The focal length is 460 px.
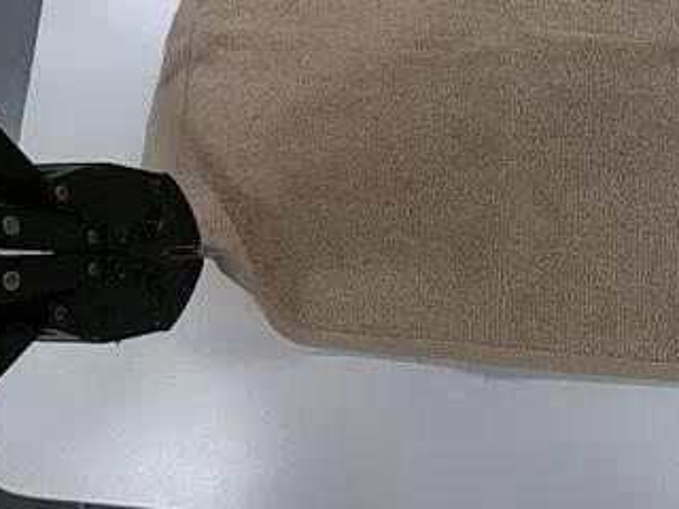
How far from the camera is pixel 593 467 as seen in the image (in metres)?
0.225

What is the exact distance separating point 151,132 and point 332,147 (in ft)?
0.368

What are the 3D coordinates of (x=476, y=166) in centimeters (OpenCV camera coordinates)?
(6.9, -4.5, 23.0)

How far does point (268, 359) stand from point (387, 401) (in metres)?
0.069

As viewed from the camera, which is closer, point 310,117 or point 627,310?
point 627,310

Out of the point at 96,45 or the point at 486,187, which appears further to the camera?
the point at 96,45

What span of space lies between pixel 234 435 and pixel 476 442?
130 mm

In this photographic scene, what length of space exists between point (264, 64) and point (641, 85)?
20.0 cm

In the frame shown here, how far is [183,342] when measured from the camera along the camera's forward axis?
0.868 ft

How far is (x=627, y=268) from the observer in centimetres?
21.4

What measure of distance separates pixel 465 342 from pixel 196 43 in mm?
228

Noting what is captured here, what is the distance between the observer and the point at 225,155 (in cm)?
25.9

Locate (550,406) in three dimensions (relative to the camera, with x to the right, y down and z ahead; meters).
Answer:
(0.109, 0.078, 0.232)

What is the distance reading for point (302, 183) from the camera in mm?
251

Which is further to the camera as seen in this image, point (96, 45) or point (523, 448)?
point (96, 45)

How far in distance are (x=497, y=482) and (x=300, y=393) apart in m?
0.112

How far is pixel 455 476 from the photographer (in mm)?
234

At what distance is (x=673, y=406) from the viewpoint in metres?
0.223

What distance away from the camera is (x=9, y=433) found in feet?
0.895

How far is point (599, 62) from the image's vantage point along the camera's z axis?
0.225 meters

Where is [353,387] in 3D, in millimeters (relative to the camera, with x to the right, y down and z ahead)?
(8, 71, 247)
